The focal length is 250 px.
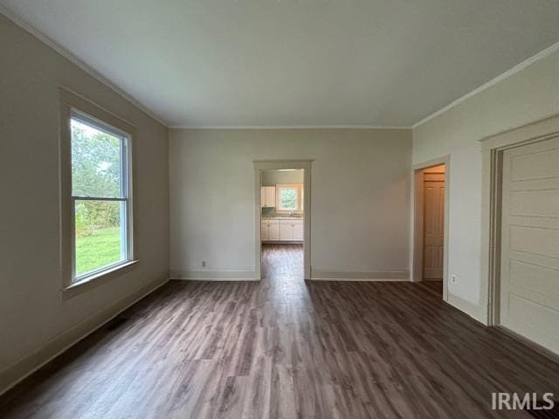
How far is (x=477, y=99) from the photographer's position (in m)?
2.97

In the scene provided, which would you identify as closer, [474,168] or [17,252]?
[17,252]

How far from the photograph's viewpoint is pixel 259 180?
14.9 feet

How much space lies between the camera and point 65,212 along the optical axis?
230 centimetres

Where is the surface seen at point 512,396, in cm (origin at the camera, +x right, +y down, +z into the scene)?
(168, 135, 177)

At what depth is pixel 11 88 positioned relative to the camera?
1.85 meters

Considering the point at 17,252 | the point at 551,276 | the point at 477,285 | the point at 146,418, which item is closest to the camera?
the point at 146,418

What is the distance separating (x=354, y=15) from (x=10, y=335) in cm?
347

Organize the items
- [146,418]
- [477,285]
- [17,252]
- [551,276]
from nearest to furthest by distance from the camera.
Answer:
[146,418] → [17,252] → [551,276] → [477,285]

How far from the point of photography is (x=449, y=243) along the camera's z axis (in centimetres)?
347

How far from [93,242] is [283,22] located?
115 inches

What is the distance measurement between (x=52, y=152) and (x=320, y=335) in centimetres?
308

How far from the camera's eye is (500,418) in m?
1.59

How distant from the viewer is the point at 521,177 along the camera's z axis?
2.54 metres

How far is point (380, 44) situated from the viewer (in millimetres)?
2104

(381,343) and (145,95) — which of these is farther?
(145,95)

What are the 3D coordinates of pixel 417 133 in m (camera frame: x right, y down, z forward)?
(2.43, -1.33, 4.31)

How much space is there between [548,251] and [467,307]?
1.20 m

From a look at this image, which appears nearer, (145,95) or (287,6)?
(287,6)

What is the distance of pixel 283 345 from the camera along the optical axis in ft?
7.91

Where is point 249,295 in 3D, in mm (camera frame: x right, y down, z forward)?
(-463, 1321, 3771)

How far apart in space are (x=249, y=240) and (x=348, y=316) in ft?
7.20

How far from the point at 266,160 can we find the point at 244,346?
3069mm
